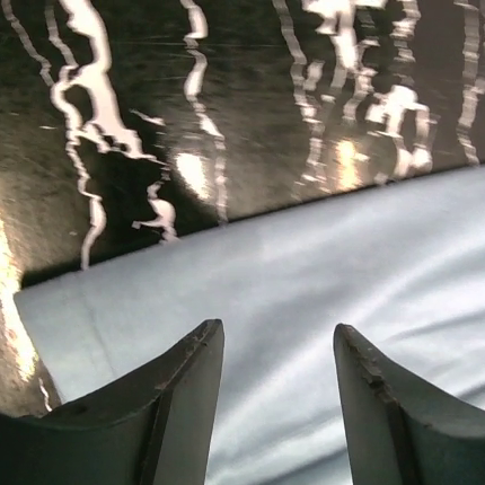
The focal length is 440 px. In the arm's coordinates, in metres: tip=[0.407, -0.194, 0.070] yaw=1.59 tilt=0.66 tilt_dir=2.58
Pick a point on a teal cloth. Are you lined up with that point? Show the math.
Teal cloth: pixel (429, 283)
Where the gripper would land if lowered straight down: (229, 280)
Offset right in the picture ≈ 0.111 m
Offset up in the picture ≈ -0.014 m
Picture right, in the arm's axes = (cos(yaw), sin(yaw)) = (cos(1.59), sin(1.59)) = (-0.019, 1.000)
Picture up, in the arm's axes = (-sin(yaw), cos(yaw)) = (-1.000, -0.019)
Move = offset right * picture right + offset up * picture up = 0.111 * (-0.019, 1.000) + (-0.014) * (-1.000, -0.019) = (0.012, 0.111) m
New position = tip + move = (0.407, -0.194) + (0.012, 0.111) = (0.419, -0.083) m
Length of the move = sqrt(0.012^2 + 0.111^2) = 0.112 m
Lined up (within 0.02 m)? 0.112 >= 0.02, so no
